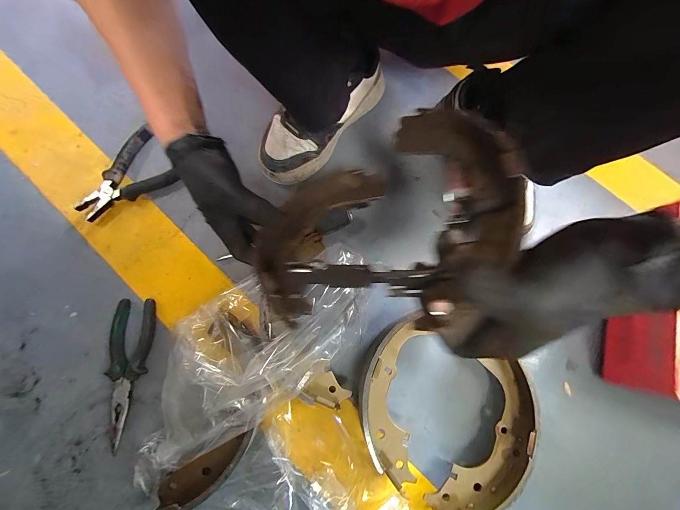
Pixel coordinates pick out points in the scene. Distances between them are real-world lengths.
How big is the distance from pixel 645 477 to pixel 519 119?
1.704 feet

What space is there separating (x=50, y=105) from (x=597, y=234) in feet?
3.030

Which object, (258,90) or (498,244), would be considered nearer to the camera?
(498,244)

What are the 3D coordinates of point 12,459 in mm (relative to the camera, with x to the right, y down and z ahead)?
(-414, 258, 369)

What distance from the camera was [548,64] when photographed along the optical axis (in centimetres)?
31.9

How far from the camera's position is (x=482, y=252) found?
233 mm

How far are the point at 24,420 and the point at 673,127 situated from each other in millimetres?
769

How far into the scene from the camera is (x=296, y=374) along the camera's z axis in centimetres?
36.3

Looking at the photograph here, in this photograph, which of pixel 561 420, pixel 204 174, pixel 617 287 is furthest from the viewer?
pixel 561 420

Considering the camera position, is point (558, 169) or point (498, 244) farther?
point (558, 169)

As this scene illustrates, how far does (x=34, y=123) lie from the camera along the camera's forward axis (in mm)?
530

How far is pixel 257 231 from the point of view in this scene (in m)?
0.330

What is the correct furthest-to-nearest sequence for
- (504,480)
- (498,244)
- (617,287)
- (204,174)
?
(504,480)
(204,174)
(498,244)
(617,287)

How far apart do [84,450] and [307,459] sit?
0.291 m

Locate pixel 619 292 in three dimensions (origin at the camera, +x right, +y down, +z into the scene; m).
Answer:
(0.155, 0.021, 0.163)

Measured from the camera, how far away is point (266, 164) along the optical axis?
1.485ft

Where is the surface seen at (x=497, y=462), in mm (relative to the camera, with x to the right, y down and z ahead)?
(202, 267, 377)

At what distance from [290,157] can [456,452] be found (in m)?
0.482

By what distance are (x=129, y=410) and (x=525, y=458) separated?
1.690 feet

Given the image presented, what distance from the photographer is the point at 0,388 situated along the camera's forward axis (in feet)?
1.293

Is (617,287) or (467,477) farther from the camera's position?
(467,477)

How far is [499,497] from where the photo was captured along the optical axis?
363mm

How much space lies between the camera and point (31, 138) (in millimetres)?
496
